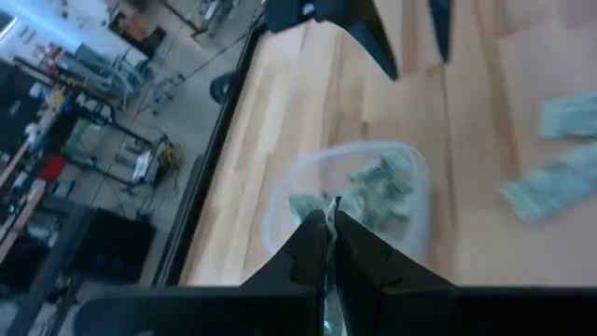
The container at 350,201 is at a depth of 26 cm.
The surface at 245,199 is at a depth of 39 cm.
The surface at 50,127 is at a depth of 280 cm.
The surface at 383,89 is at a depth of 32 cm.
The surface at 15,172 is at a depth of 268 cm.
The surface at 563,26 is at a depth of 23 cm.
